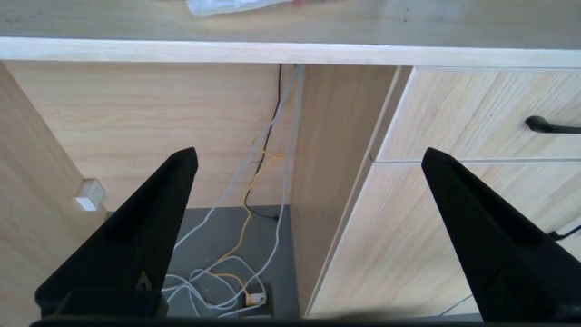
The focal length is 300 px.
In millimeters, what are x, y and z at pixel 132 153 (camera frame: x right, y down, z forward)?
(-521, -57, 987)

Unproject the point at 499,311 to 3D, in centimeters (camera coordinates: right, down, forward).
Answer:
(5.9, 3.9, 8.4)

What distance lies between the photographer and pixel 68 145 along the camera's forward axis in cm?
93.7

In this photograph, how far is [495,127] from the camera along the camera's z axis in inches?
14.46

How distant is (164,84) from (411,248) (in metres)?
0.729

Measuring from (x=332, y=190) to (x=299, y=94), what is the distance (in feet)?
1.241

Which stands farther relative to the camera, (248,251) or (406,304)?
(248,251)

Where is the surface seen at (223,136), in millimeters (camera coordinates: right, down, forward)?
(-211, -110, 953)

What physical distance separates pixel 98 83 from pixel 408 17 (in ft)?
2.659

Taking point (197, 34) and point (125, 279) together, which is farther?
point (197, 34)

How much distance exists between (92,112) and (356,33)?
34.05 inches

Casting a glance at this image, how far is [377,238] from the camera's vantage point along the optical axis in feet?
1.701

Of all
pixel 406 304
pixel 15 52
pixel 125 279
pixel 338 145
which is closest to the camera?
pixel 125 279

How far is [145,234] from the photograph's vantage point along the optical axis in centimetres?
8.2

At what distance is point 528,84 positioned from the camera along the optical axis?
31.5cm

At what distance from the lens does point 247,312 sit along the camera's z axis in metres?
1.010

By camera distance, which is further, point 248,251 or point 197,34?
point 248,251

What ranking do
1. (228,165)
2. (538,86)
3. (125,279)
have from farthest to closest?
(228,165)
(538,86)
(125,279)

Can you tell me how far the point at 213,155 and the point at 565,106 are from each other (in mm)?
884

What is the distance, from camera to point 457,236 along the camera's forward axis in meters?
0.105

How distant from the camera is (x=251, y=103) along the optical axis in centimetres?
86.3

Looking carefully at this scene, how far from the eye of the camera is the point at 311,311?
0.797m

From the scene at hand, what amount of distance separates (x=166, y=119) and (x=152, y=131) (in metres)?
0.069
